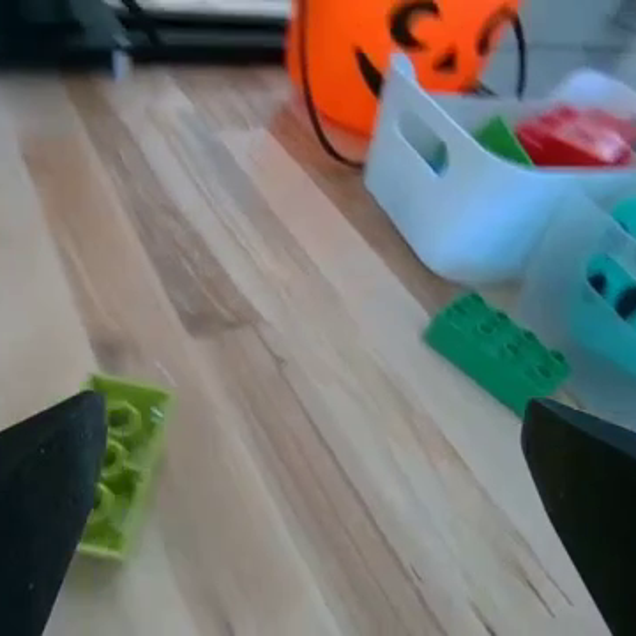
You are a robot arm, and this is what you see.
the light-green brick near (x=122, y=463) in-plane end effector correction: Left 5.7 centimetres; down 5.5 centimetres.
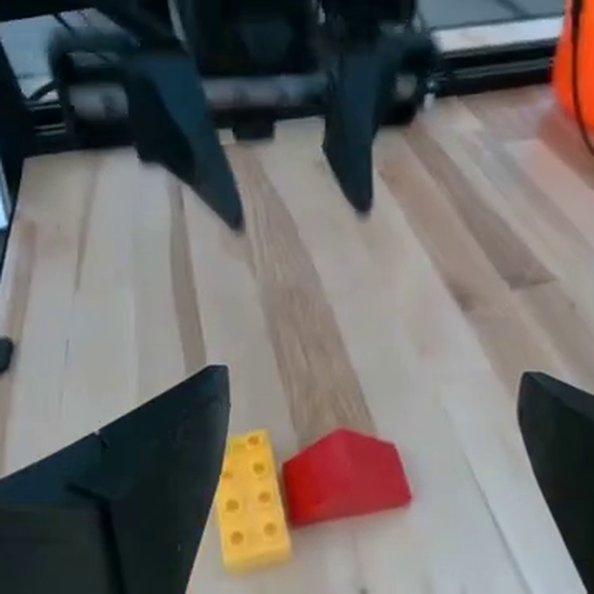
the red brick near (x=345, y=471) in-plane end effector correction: Left 0.1 centimetres; down 11.4 centimetres.
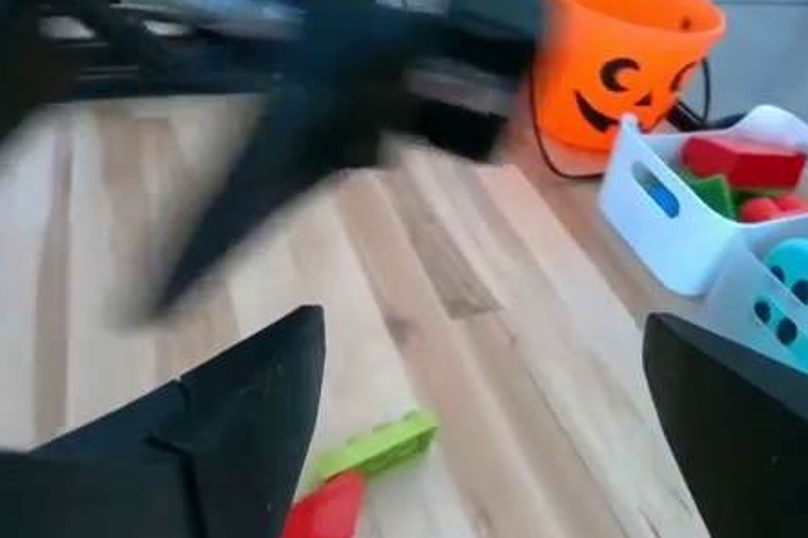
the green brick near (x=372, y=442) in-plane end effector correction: Left 4.0 centimetres; down 14.5 centimetres.
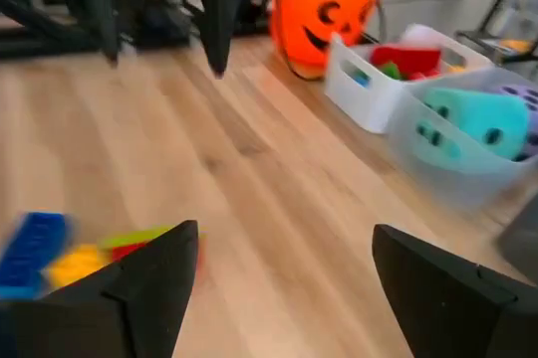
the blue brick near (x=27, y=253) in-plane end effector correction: Left 17.7 centimetres; down 7.6 centimetres.
